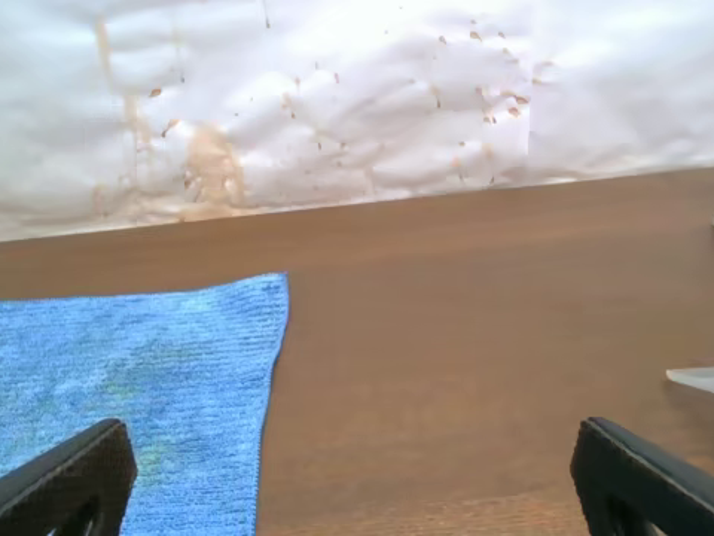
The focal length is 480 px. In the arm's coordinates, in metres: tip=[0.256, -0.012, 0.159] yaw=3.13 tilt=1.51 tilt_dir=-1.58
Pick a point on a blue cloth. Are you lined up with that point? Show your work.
Blue cloth: at (158, 359)
Spot straight below the gripper: below the picture
Offset right in the picture ≈ -0.170 m
Offset up in the picture ≈ 0.215 m
Picture right, in the arm's axes = (cos(yaw), sin(yaw)) = (cos(3.13), sin(3.13)) = (-1.000, 0.012)
Picture up, in the arm's axes = (-sin(yaw), cos(yaw)) = (-0.012, -1.000)
Move = offset right * picture right + offset up * picture up = -0.170 * (-1.000, 0.012) + 0.215 * (-0.012, -1.000) = (0.167, -0.217) m
Goal = tip + move = (0.256, -0.012) + (0.167, -0.217) = (0.423, -0.229) m
Length of the move = sqrt(0.167^2 + (-0.217)^2) = 0.274 m
Lined up (within 0.02 m)? 0.274 >= 0.02, so no
